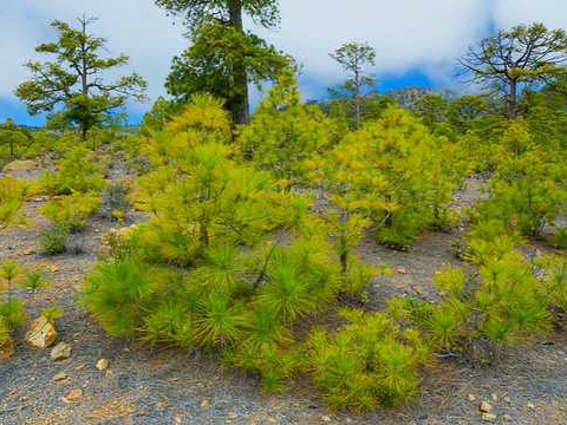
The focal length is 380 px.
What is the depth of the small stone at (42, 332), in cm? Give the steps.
Edges: (25, 335), (57, 335)
True size: about 22.5 cm
Size in the image = 57 - 25 = 32 px
Depth = focal length * true size / size in the image = 380 * 22.5 / 32 = 267.2 cm
